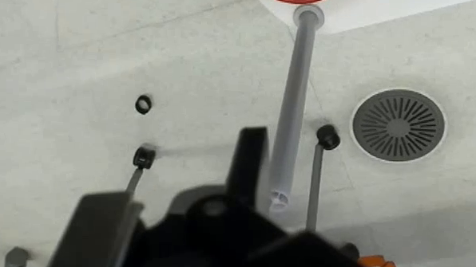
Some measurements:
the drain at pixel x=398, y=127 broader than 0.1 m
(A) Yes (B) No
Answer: (A)
